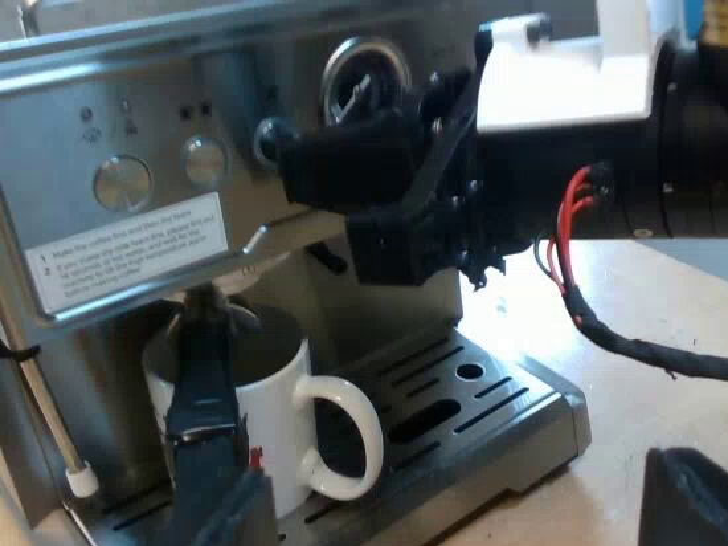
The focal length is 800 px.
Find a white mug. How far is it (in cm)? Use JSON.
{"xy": [278, 387], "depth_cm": 38.8}
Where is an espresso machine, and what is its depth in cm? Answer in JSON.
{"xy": [148, 113], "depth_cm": 26.9}
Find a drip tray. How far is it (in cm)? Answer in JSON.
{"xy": [474, 427], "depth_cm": 49.5}
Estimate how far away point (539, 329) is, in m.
0.687
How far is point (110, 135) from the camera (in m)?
0.263
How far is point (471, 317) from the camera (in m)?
0.701
